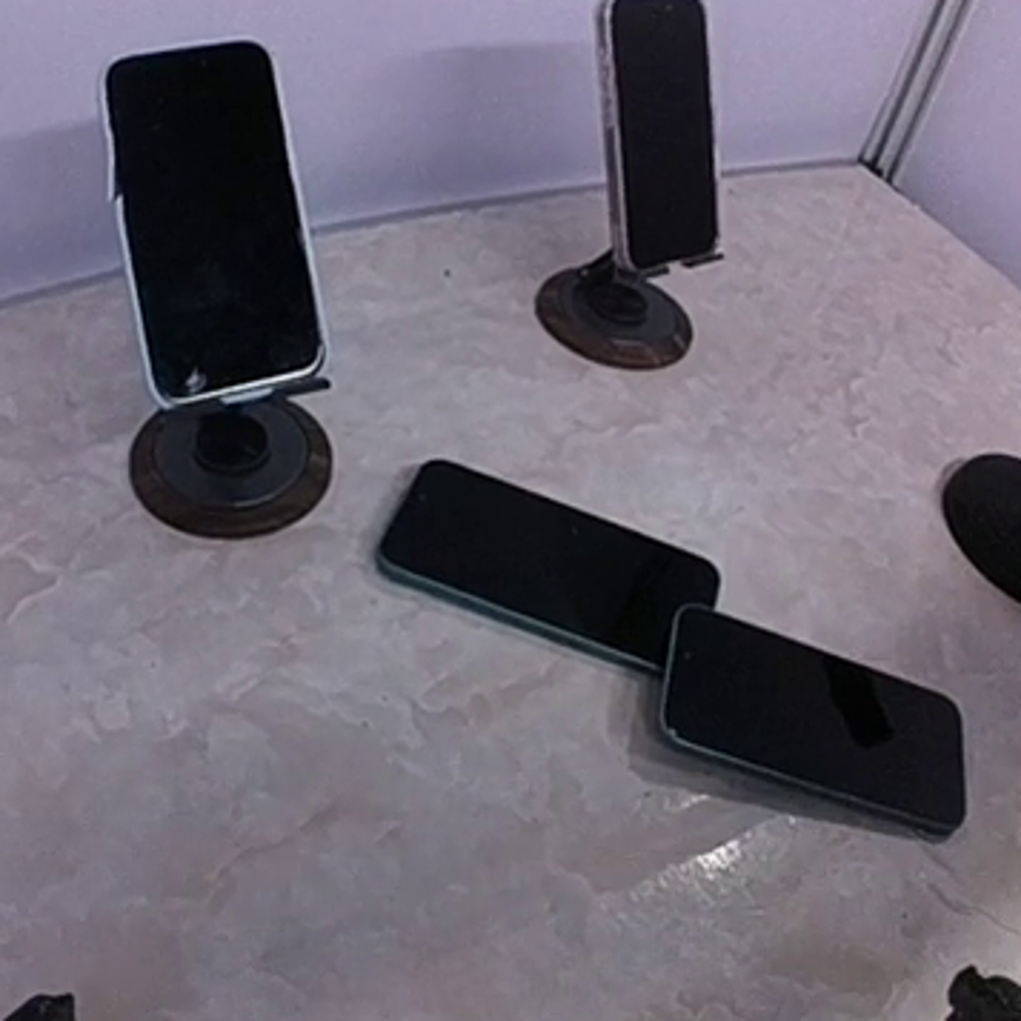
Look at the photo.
Please tell me how long the black phone at (476, 539) is. Report lengths in mm. Answer: 128mm
Measure the round stand at (221, 470) to the black phone at (476, 539), straight line. Report lengths in mm. Answer: 117mm
Which is farther from the spot the photo was taken from, the round stand at (221, 470) or the clamp stand at (602, 310)? Answer: The clamp stand
